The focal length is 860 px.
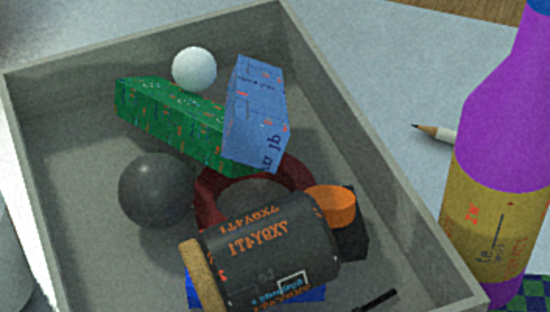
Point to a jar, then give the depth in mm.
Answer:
(262, 258), 630 mm

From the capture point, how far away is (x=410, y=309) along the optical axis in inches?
28.24

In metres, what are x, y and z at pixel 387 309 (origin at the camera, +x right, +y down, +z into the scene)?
(0.092, 0.127, 0.717)

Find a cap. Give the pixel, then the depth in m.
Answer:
(334, 203), 0.718 m

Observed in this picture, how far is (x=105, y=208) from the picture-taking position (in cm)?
79.3

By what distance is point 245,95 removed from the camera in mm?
708

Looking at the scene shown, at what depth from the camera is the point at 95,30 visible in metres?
0.978

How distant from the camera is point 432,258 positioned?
697 mm

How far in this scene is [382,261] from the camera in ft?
2.463

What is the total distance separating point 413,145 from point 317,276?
0.818 feet

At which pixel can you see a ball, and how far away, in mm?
[156, 191], 723 mm

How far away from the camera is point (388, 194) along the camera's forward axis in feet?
2.453

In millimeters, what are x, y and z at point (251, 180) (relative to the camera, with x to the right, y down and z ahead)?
(-22, 23, 815)

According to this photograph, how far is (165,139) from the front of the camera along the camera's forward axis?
2.591ft
